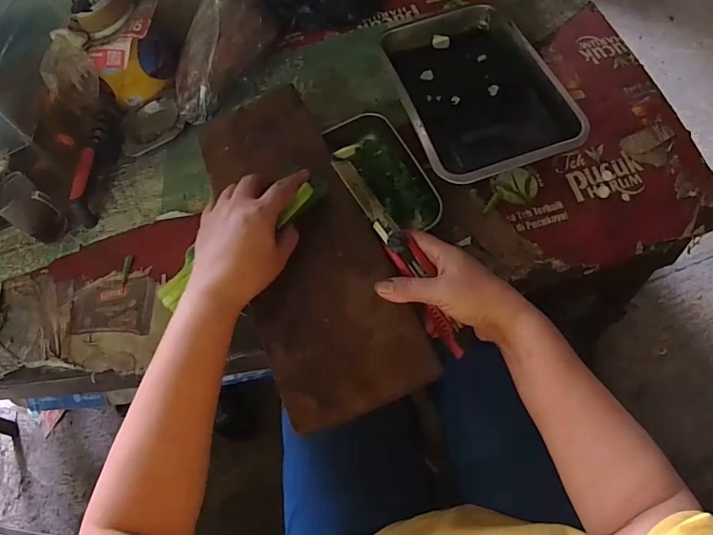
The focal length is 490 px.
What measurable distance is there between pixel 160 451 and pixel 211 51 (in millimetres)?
588

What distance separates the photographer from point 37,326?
0.632m

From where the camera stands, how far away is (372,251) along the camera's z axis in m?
0.497

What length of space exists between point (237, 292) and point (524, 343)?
25.8 centimetres

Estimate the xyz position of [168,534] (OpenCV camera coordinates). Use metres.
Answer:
(-0.148, 0.223, 0.334)

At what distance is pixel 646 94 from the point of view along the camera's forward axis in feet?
1.875

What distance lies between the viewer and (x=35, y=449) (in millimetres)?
1268

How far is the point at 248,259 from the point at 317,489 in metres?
0.314

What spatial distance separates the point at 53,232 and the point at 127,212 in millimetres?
144

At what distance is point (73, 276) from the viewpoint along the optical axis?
0.660 m

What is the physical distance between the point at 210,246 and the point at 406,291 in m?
0.187

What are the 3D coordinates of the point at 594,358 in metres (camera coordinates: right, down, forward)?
(0.557, 0.221, 1.030)

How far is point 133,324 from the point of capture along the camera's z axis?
0.606 meters

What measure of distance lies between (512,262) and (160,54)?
2.210ft

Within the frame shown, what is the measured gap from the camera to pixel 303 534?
0.523m

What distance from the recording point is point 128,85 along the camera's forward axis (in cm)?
72.9

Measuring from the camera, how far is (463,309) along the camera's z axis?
0.435 m

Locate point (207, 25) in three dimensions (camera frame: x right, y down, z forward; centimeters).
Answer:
(-23.3, -37.9, 67.2)
